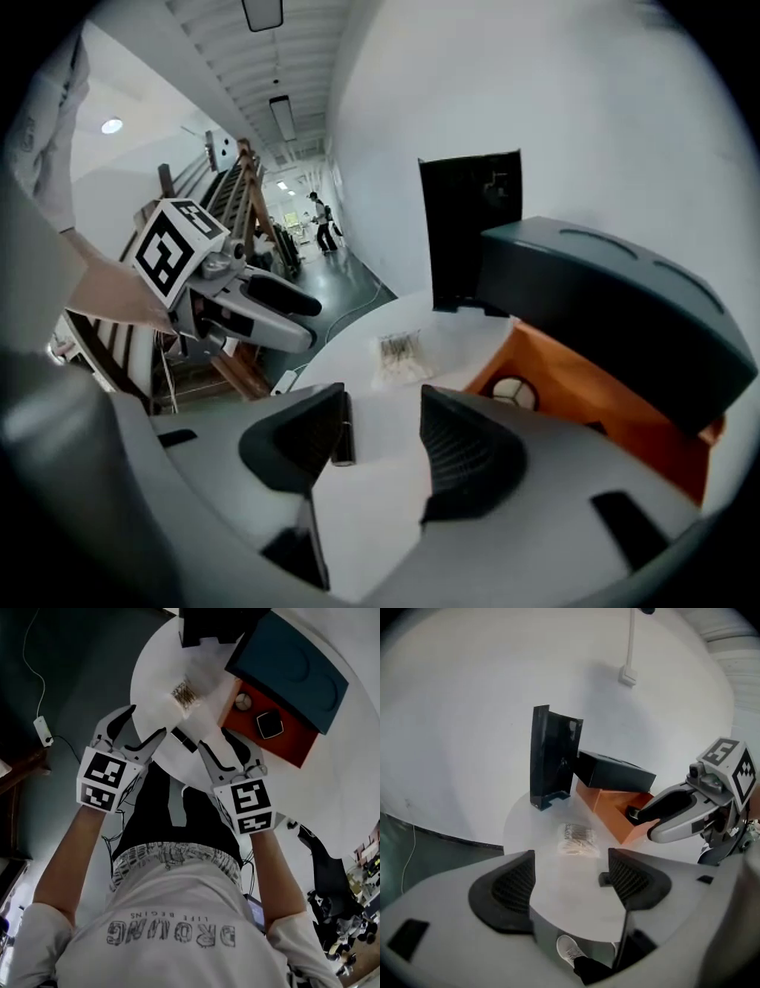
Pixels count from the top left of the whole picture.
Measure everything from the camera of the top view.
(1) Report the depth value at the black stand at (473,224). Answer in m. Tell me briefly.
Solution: The z-distance from the camera to the black stand at (473,224) is 0.217 metres.
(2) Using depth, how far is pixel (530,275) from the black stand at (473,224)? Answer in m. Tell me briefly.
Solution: The 3D distance between pixel (530,275) and the black stand at (473,224) comes to 0.133 metres.
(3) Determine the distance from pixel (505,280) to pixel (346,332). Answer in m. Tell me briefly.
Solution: A straight line from pixel (505,280) to pixel (346,332) would be 0.250 metres long.
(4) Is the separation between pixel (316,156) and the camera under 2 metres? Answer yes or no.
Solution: no
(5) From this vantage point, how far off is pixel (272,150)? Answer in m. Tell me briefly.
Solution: Pixel (272,150) has a depth from the camera of 2.418 metres.
